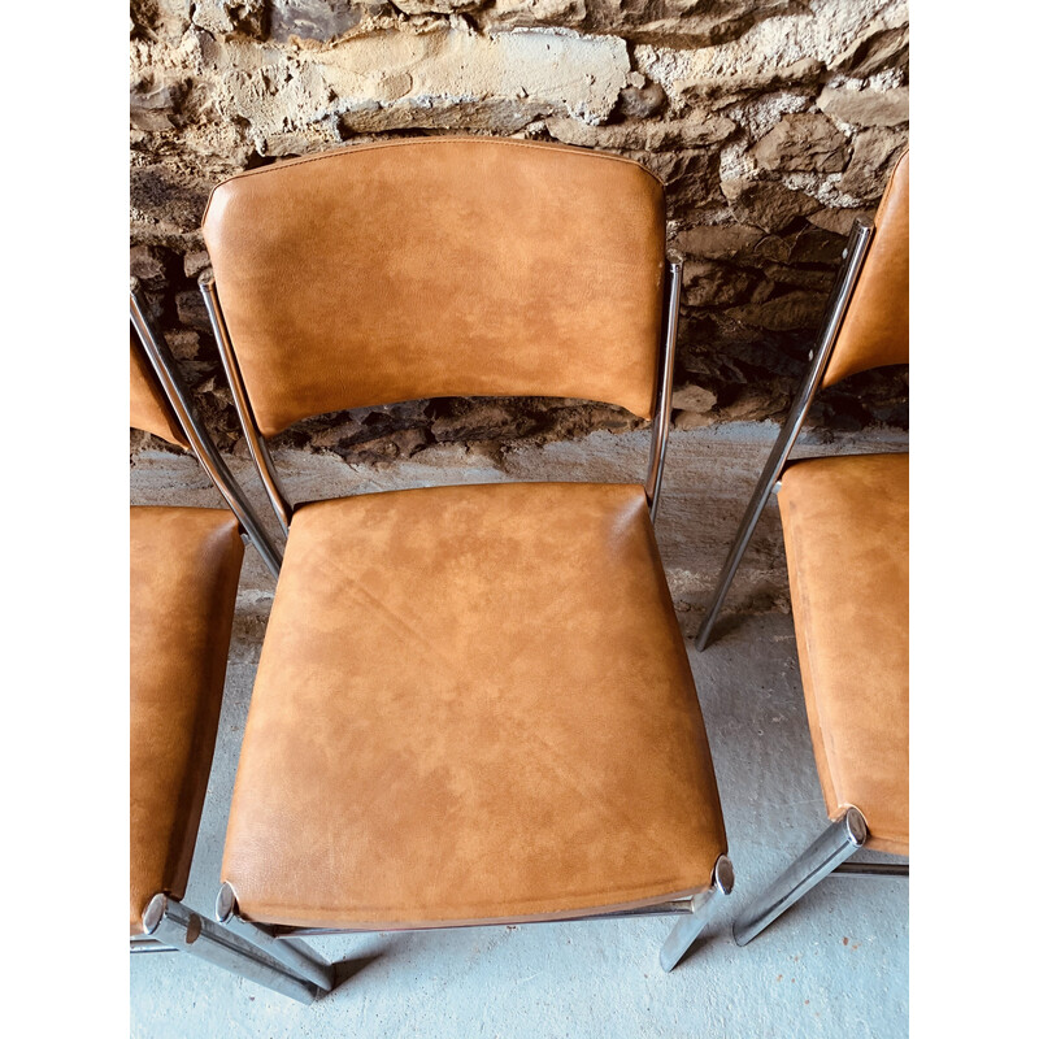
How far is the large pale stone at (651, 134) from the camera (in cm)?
94.3
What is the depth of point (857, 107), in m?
0.912
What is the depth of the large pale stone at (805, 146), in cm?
95.5
